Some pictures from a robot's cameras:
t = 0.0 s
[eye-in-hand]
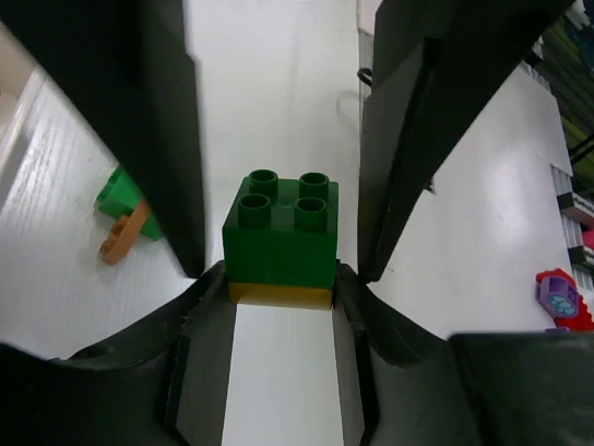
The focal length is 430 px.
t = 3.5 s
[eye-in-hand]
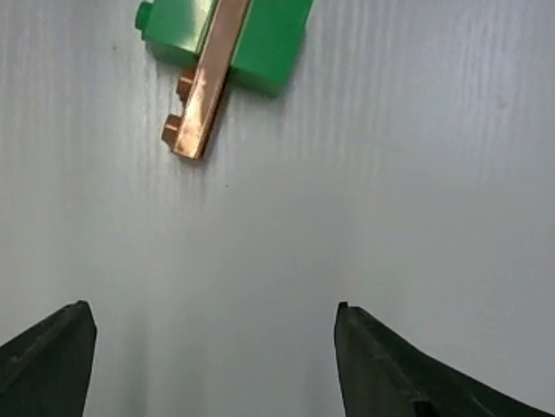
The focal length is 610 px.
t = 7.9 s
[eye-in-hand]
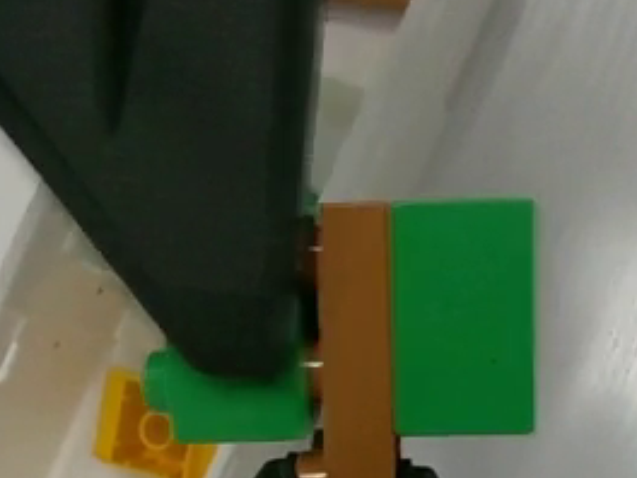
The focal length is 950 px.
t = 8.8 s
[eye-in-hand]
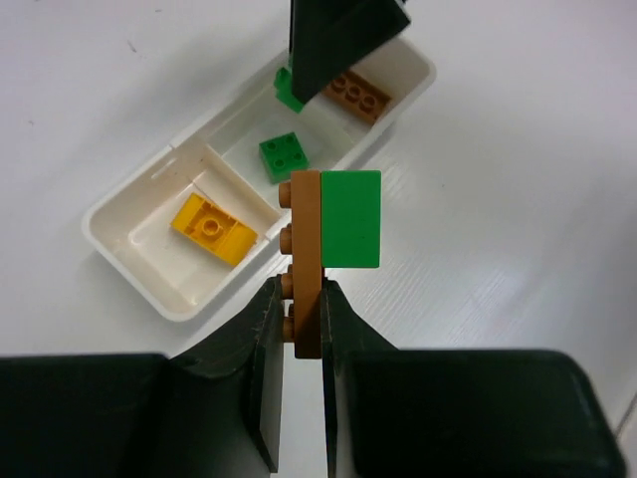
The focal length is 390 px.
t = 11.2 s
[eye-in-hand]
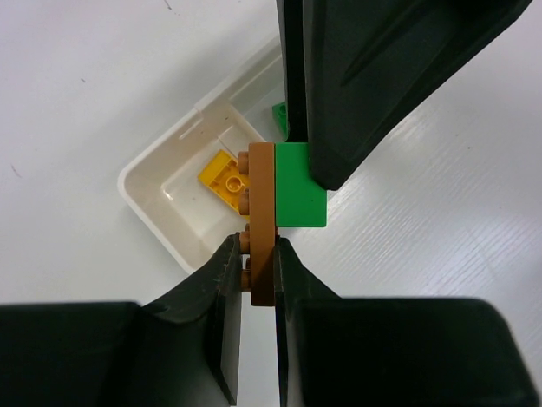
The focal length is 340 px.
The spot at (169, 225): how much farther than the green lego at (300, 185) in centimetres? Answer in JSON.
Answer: {"value_cm": 14.2}
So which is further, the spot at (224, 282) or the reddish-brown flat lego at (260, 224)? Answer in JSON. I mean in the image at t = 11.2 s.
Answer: {"value": "reddish-brown flat lego at (260, 224)"}
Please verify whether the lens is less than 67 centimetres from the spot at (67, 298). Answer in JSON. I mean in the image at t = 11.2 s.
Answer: {"value": true}
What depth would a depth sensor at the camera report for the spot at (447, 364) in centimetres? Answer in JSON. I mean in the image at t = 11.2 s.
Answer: {"value_cm": 3.0}
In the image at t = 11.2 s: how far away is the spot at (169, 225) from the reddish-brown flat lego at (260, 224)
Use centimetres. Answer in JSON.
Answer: {"value_cm": 15.8}
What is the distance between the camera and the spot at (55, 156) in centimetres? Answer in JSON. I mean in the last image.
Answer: {"value_cm": 30.5}
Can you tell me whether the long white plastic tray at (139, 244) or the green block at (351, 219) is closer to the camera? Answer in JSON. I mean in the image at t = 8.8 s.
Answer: {"value": "green block"}
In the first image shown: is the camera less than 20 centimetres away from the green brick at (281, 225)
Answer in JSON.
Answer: {"value": true}
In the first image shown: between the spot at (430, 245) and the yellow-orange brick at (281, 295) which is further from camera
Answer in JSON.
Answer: {"value": "spot at (430, 245)"}
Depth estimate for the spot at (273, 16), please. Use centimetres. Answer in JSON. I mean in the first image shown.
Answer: {"value_cm": 47.5}
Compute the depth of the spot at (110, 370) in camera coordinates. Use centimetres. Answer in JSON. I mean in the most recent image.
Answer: {"value_cm": 3.6}
